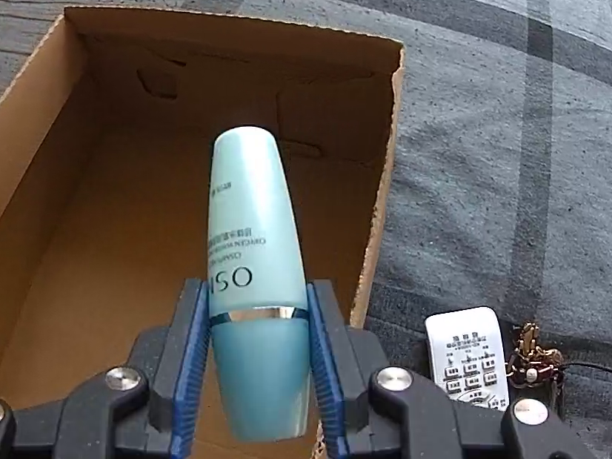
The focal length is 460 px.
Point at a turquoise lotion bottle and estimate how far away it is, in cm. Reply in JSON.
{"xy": [256, 268], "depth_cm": 11.3}
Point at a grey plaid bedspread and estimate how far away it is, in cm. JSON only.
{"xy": [585, 180], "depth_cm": 28.9}
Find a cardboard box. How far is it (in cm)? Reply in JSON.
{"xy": [79, 193], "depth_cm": 32.0}
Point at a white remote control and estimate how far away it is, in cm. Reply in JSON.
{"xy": [466, 338], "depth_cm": 23.5}
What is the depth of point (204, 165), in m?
0.32
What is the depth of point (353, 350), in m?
0.09
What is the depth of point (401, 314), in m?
0.26
